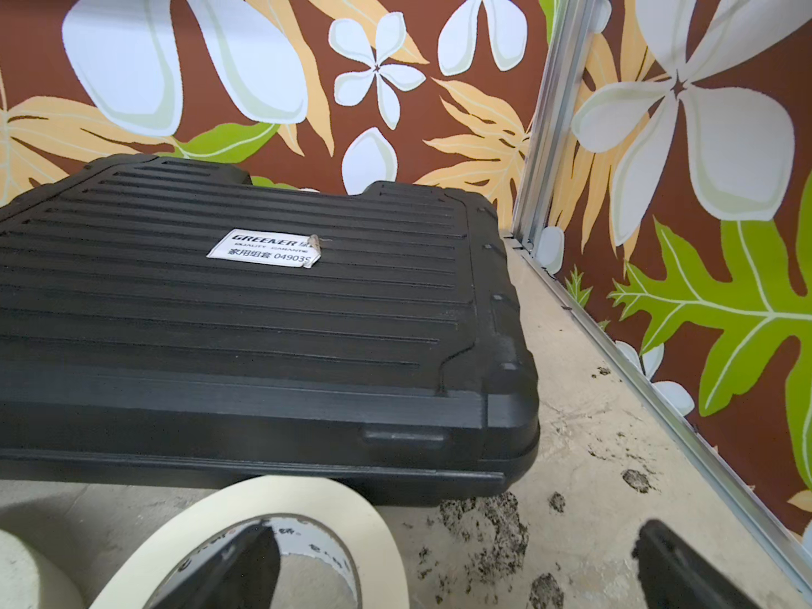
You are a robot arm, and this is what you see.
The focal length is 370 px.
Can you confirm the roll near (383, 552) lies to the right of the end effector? no
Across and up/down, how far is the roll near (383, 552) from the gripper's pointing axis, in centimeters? left 2.9 and down 6.0
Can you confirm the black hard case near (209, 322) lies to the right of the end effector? no
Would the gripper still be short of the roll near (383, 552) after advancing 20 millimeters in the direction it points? yes
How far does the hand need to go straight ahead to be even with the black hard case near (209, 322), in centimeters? 10.8
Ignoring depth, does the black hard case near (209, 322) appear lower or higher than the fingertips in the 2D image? higher
